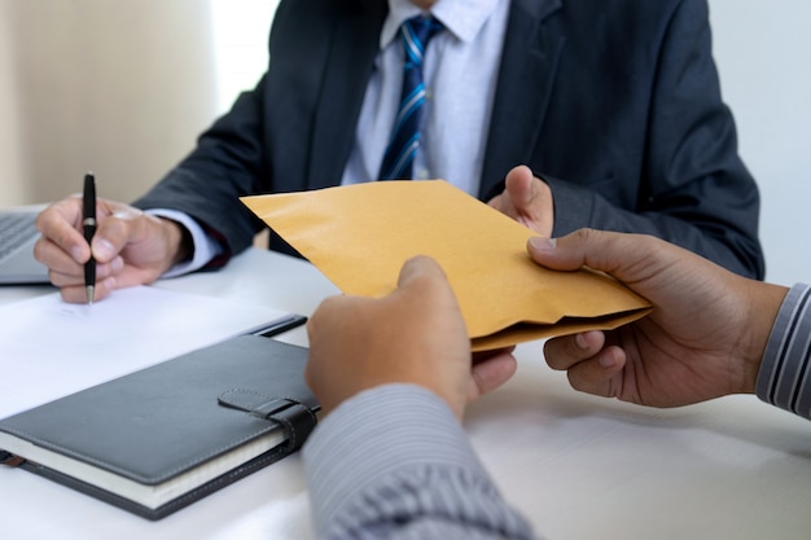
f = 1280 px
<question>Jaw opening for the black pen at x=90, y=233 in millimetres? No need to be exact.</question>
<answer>9 mm</answer>
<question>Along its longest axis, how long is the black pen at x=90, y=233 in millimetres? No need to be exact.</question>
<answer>118 mm</answer>
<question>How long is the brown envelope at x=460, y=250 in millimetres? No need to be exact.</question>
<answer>288 mm</answer>
